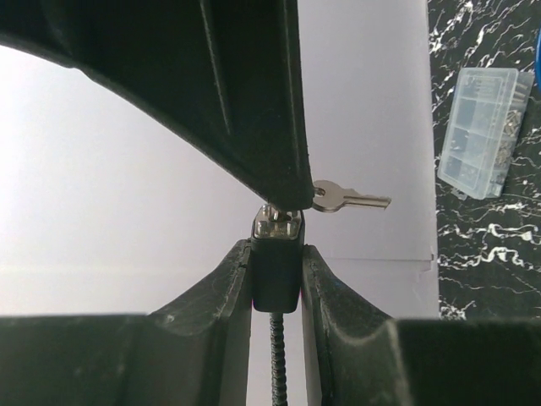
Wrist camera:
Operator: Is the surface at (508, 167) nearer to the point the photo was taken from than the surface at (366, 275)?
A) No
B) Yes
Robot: B)
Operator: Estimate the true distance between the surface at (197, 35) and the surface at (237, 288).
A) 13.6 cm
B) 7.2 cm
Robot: B)
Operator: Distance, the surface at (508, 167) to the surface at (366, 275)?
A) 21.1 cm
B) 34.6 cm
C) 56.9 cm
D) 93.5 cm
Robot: B)
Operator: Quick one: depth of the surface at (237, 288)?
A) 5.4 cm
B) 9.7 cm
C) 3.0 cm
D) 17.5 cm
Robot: B)
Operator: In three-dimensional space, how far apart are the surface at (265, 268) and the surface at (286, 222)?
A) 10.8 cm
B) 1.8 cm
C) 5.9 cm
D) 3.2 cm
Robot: B)
